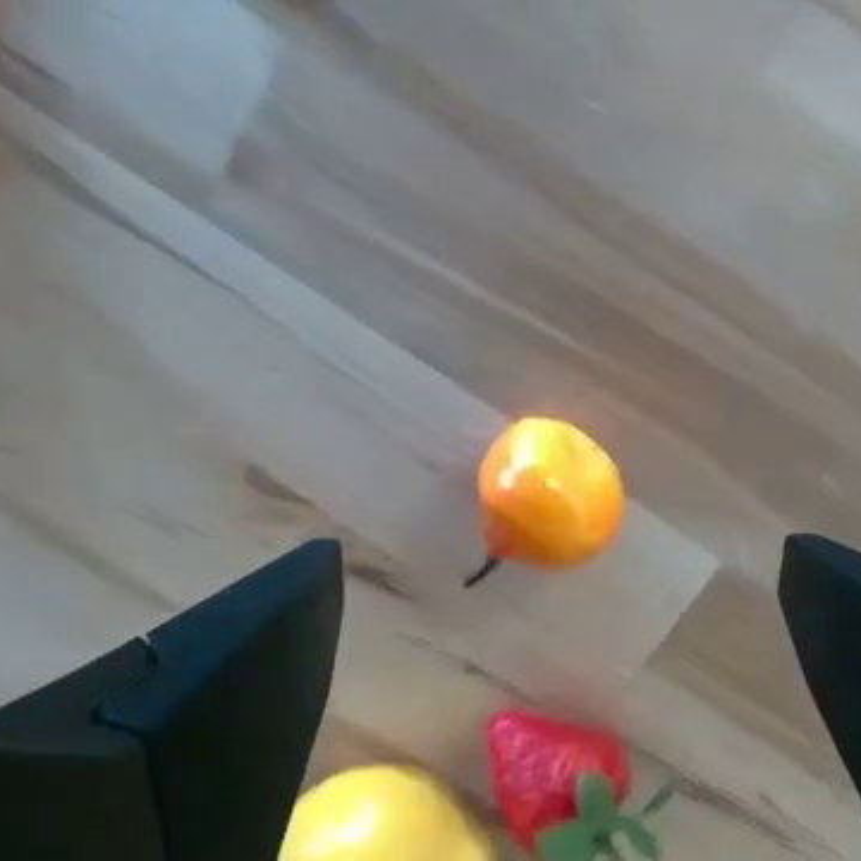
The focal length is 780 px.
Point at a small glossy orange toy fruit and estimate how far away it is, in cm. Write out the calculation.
Position in the image: (548, 477)
Edge pixels: (543, 566), (558, 421)
Size in pixels = √((558 − 543)² + (566 − 421)²) = 146 px
Physical size ≈ 3.0 cm
Distance from the camera = focal length × physical size ÷ size in pixels = 780 × 3.0 ÷ 146 = 16.0 cm
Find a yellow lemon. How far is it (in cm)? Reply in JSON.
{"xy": [379, 814], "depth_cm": 17.2}
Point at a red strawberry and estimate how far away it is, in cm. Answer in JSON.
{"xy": [560, 761], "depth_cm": 17.1}
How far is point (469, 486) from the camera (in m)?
0.182
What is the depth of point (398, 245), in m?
0.172
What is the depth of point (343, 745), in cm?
20.0
